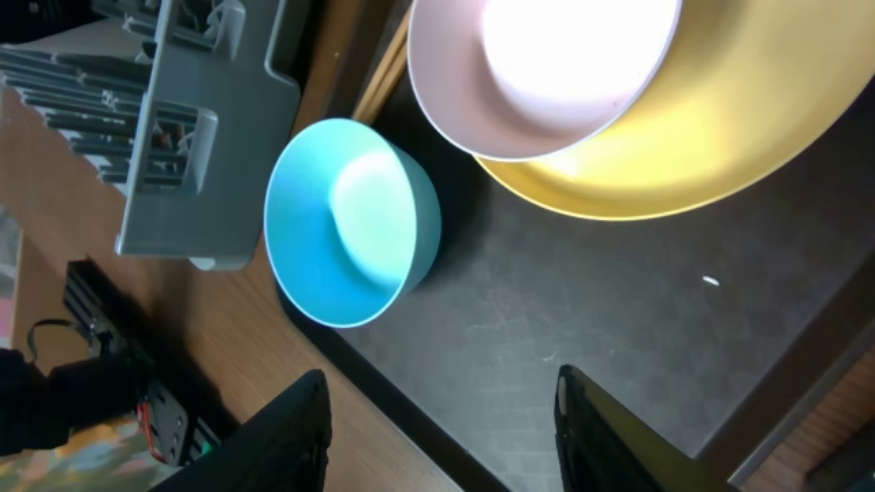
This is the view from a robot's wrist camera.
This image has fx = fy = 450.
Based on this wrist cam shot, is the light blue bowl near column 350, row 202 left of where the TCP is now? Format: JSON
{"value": true}
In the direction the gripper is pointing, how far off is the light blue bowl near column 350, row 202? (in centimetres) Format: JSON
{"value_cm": 21.8}
